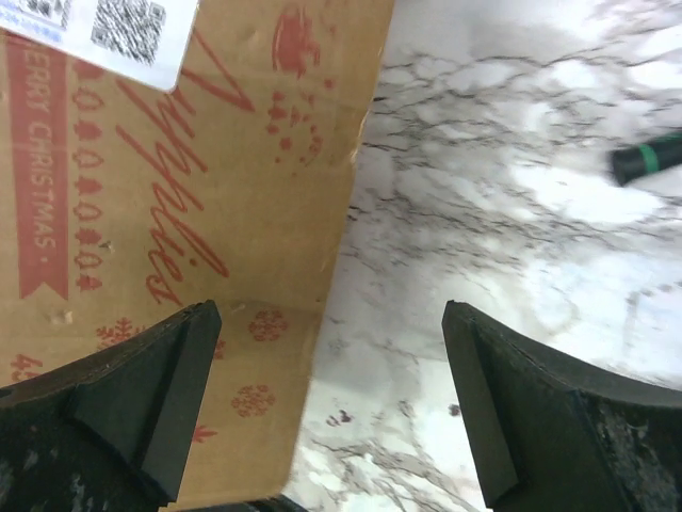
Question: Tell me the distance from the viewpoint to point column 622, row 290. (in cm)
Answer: 22.5 centimeters

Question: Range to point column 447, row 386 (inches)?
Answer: 10.6 inches

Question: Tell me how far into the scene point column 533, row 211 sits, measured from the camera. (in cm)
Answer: 23.4 centimeters

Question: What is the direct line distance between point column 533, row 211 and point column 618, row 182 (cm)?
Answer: 4.3 centimeters

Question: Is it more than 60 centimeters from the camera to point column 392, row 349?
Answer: no

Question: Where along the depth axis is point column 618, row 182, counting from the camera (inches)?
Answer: 8.5 inches

